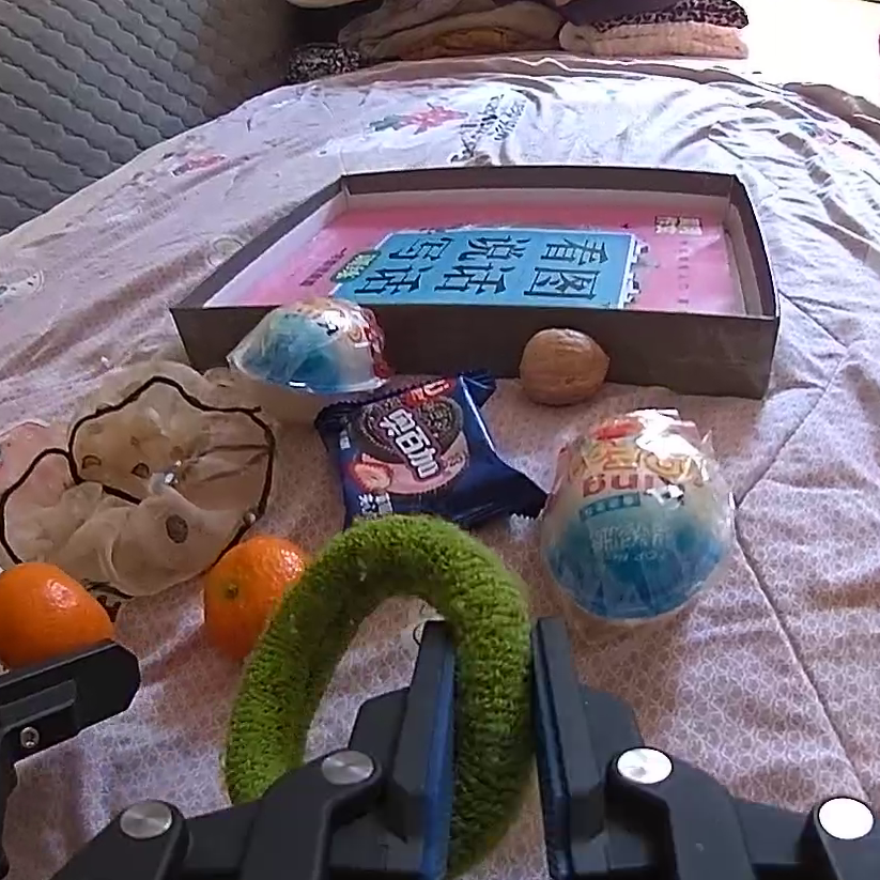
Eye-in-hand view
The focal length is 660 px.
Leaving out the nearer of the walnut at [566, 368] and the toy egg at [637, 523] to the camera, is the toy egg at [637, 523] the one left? no
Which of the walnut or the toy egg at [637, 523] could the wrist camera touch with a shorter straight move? the toy egg
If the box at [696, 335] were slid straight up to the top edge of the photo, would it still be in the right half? yes
